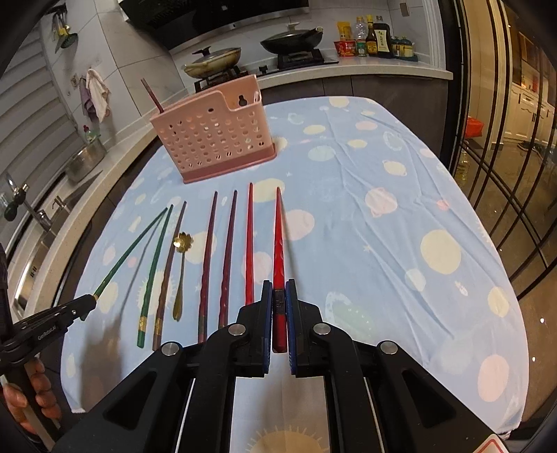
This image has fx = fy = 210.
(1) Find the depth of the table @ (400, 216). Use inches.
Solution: 8.7 in
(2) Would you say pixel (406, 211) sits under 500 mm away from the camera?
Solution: Yes
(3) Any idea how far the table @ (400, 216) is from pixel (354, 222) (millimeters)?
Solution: 56 mm
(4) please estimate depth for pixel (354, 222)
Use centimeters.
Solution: 22.9 cm
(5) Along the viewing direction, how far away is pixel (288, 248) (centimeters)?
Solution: 23.0 cm
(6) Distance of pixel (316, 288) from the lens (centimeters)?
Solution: 19.4 cm
